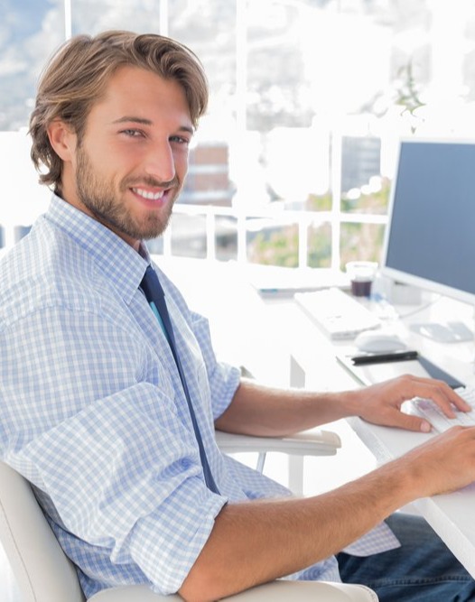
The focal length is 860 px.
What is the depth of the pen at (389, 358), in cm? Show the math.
Edge pixels: (351, 360), (418, 354)
True size across the line of sight ≈ 14.0 cm
Size in pixels = √((418 - 351)² + (360 - 354)²) = 67 px
Depth = focal length · true size / size in pixels = 860 · 14.0 / 67 = 179.7 cm
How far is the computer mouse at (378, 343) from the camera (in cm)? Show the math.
Edge pixels: (355, 346), (405, 343)
True size across the line of sight ≈ 10.5 cm
Size in pixels = √((405 - 355)² + (346 - 343)²) = 50 px
Depth = focal length · true size / size in pixels = 860 · 10.5 / 50 = 180.6 cm
